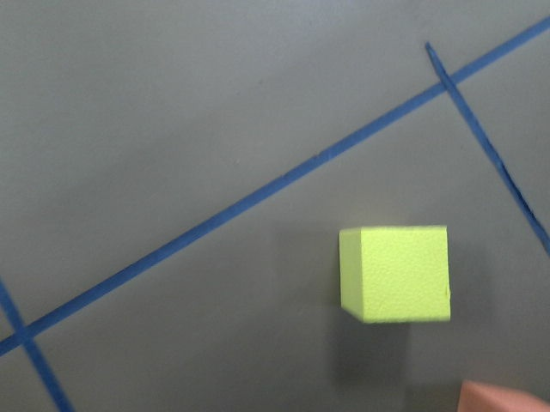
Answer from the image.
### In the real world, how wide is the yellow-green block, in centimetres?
8.0cm.

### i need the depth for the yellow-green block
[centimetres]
26.4cm.

